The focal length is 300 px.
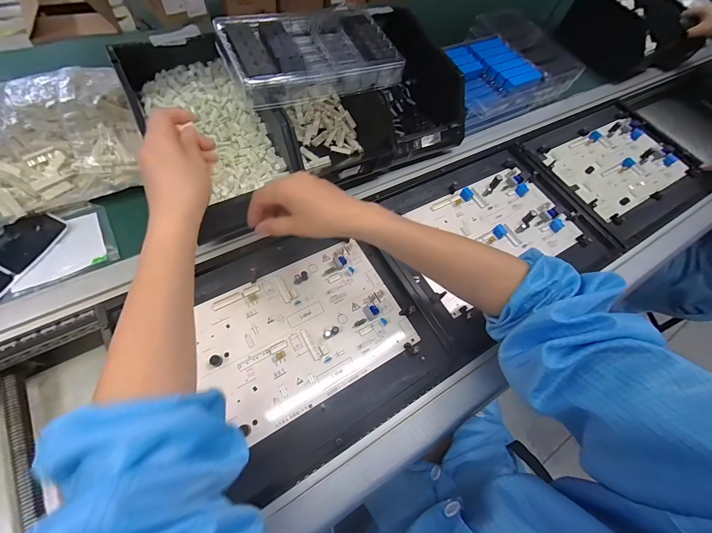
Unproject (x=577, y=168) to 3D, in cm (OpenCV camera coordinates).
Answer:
(41.7, -18.5, 56.9)

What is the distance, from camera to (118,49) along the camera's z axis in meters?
0.367

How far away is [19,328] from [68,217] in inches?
5.67

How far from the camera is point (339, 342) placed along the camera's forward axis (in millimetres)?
375

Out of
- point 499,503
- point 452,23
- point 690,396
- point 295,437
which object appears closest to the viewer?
point 690,396

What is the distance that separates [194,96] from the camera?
398mm

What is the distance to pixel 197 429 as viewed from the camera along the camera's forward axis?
20.0cm

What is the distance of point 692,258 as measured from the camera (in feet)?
2.320

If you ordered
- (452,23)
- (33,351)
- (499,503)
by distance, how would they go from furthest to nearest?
(452,23)
(33,351)
(499,503)

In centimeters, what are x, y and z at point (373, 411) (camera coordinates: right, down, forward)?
(2.0, 16.7, 34.7)

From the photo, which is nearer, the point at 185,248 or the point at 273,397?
the point at 185,248

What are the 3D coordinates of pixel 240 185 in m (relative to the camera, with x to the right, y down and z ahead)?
(-0.155, -0.109, 0.408)

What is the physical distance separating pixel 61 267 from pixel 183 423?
31.6 centimetres

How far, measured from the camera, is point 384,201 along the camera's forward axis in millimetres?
485

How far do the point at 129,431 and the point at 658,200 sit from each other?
820mm

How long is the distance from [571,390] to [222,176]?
1.475 ft

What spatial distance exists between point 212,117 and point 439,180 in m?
0.357

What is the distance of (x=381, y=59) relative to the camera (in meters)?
0.407

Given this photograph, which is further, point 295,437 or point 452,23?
point 452,23

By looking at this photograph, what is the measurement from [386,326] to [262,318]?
15.9 cm

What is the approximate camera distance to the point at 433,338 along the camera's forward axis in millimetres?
387

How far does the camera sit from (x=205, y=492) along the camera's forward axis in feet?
0.610

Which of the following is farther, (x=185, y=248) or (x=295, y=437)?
(x=295, y=437)
